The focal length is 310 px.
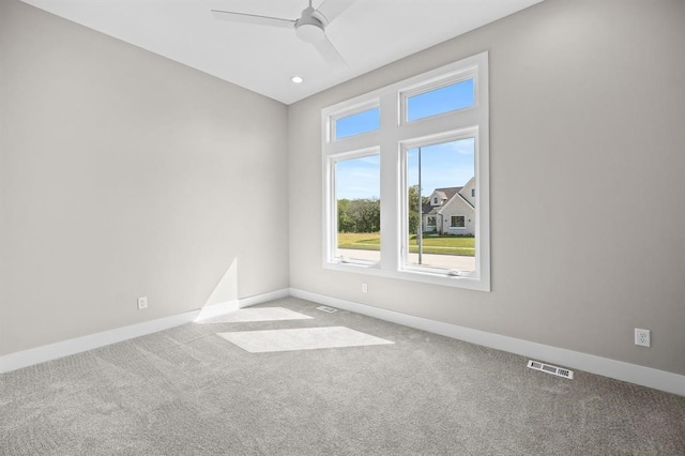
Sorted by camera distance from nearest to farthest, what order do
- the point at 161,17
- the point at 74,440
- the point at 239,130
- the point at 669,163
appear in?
the point at 74,440 < the point at 669,163 < the point at 161,17 < the point at 239,130

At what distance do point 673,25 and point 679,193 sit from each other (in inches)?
44.5

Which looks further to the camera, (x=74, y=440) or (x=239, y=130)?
(x=239, y=130)

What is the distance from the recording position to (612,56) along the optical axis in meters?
2.31

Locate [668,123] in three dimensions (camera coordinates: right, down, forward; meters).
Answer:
(2.20, -0.70, 2.12)

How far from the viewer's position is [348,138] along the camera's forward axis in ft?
13.3

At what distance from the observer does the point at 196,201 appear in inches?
146

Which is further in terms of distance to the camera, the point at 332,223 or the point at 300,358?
the point at 332,223

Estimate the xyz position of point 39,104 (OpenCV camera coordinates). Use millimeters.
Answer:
(-2532, -1031, 2621)

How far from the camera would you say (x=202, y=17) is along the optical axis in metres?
2.75

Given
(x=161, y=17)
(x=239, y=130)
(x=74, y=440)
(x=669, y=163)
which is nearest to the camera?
(x=74, y=440)

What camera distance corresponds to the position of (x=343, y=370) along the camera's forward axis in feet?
8.21

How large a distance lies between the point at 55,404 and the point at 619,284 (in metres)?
3.98

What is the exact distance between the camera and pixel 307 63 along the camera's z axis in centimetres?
355

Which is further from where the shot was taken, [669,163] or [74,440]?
[669,163]

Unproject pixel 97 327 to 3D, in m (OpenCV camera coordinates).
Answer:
(-2.30, 0.93, 2.95)

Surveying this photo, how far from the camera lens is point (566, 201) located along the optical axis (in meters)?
2.51

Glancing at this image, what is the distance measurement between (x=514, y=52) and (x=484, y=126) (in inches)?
25.2

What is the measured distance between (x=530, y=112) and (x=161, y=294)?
4.01 meters

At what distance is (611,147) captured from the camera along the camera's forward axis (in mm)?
2316

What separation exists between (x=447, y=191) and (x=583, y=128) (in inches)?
48.5

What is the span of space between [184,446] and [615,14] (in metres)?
3.98

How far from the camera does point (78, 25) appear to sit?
2.82 metres
